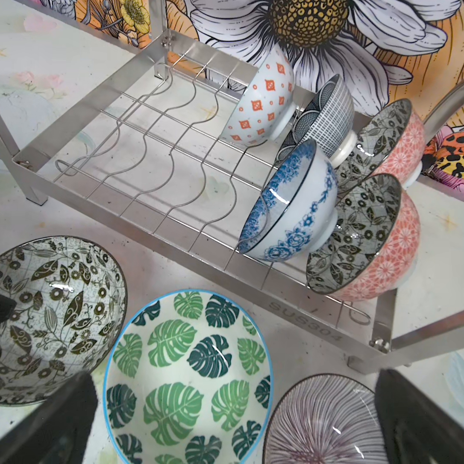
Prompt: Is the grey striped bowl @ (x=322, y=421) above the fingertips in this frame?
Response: No

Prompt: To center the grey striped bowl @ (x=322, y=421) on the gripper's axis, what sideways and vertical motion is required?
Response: Right 7.4 centimeters / down 15.7 centimeters

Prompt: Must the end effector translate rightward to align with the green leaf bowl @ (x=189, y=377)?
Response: No

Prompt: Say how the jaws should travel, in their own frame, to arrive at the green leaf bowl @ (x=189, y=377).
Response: Left 3.8 centimeters / down 13.9 centimeters / forward 10.6 centimeters

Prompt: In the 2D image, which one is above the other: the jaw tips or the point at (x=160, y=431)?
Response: The jaw tips

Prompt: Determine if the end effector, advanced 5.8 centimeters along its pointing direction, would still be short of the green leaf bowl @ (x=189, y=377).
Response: Yes

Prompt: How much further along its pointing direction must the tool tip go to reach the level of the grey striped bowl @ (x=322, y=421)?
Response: 8.0 centimeters

